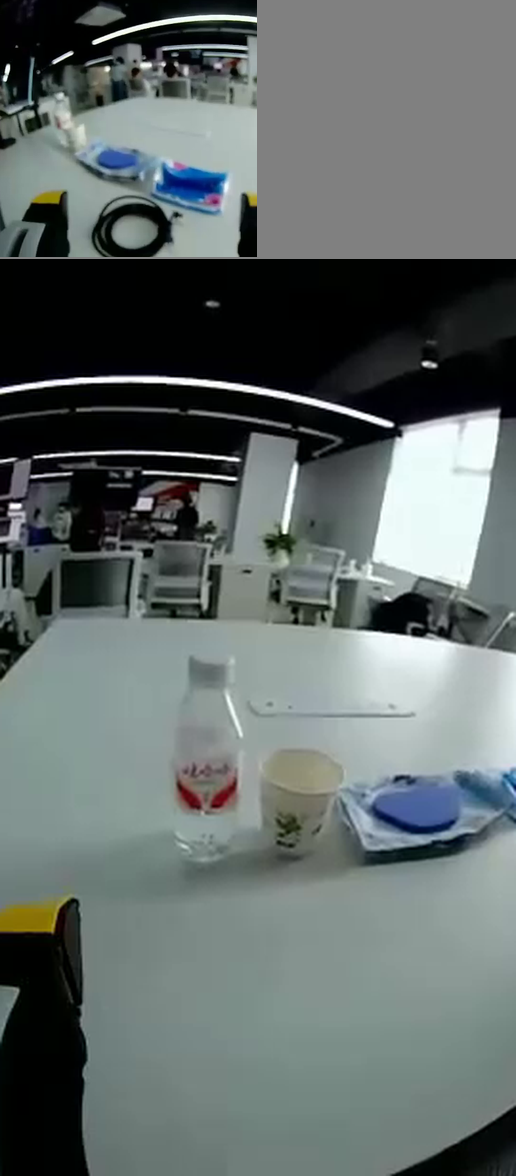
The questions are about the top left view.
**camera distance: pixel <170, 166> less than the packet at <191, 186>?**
no

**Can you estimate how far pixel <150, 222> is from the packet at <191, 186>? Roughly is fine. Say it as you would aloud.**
ten centimetres

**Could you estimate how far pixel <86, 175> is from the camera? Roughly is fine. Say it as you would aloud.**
thirty-three centimetres

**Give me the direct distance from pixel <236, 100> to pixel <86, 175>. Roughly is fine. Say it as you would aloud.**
three hundred eight centimetres

